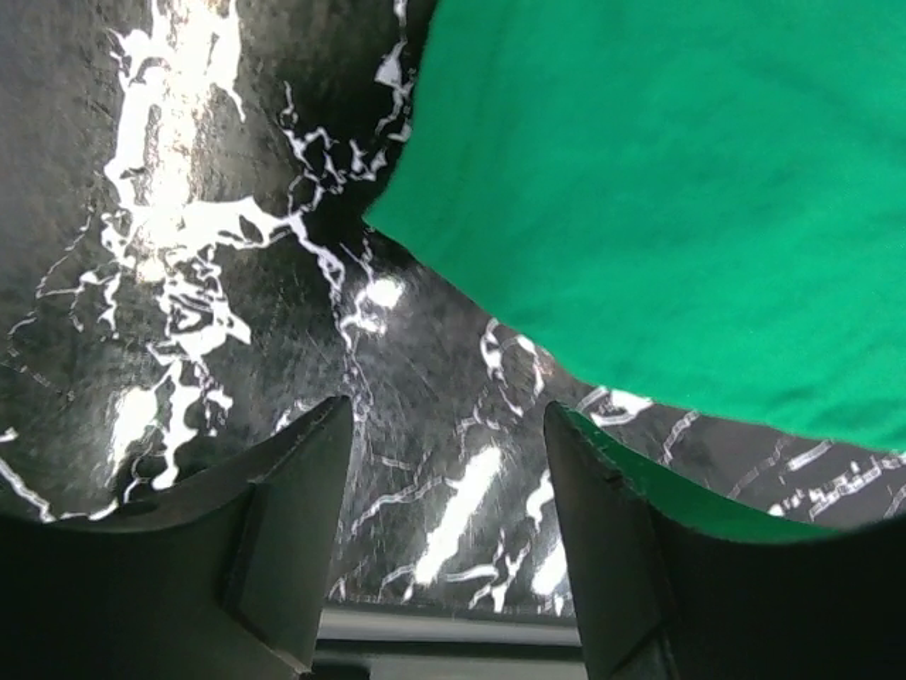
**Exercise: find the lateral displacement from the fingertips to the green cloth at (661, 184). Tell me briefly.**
From here, 60 mm right.

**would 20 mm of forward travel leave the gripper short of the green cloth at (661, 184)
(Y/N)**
Y

